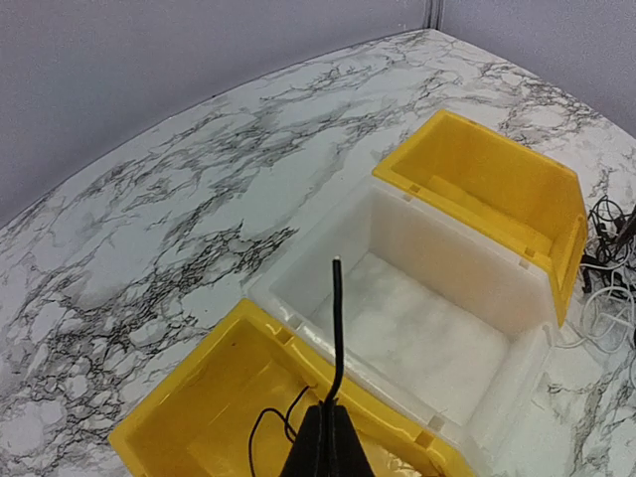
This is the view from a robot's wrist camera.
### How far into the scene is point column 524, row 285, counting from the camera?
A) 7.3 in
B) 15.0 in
A)

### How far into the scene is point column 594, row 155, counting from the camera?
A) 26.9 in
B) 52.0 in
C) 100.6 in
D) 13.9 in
D)

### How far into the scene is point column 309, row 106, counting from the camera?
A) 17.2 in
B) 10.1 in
A)

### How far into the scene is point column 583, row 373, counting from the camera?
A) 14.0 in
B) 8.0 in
B)

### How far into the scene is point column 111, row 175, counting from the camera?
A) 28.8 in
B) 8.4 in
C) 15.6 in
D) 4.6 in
C)

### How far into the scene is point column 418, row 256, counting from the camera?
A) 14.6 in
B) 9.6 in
B)

